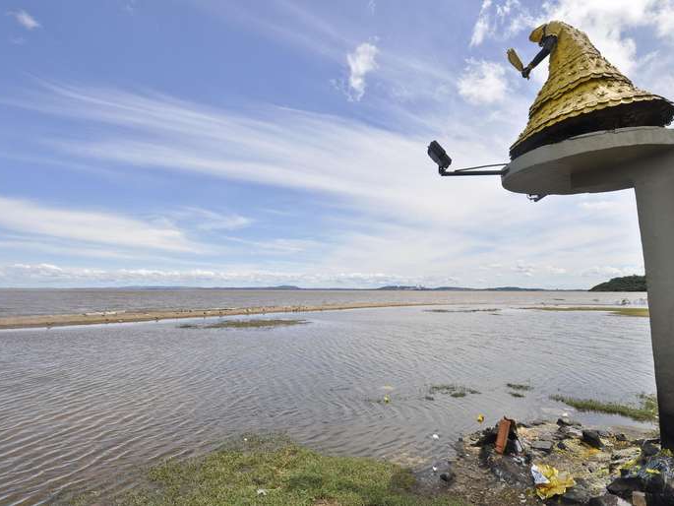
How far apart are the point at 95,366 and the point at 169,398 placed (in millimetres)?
7813

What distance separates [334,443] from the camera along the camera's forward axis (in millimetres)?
9420

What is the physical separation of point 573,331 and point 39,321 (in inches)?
2105

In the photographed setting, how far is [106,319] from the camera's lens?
4300cm

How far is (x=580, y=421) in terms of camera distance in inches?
444

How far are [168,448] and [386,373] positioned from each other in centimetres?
1072

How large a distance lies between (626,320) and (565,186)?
158 ft

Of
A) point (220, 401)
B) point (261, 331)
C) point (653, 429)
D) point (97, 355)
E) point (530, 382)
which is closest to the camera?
point (653, 429)

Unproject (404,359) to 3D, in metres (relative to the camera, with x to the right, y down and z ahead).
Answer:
(3.79, 5.97, 20.93)

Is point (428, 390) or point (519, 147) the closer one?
point (519, 147)

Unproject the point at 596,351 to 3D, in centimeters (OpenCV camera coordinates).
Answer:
(1634, 623, 2348)

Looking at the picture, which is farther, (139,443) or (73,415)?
(73,415)

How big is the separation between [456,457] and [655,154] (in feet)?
23.5

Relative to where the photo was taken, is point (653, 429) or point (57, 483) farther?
point (653, 429)

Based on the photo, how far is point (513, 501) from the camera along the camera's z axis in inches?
250

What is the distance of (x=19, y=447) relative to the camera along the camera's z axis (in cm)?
907

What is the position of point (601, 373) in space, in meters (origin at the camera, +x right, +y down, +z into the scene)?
(12.54, 5.72, 17.67)

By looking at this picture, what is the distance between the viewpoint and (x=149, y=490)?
22.6 ft

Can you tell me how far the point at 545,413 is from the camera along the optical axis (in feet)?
39.5

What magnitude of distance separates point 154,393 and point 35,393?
428cm

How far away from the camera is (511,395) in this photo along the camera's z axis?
555 inches

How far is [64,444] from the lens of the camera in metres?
9.22

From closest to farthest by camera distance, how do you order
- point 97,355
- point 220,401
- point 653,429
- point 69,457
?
1. point 69,457
2. point 653,429
3. point 220,401
4. point 97,355
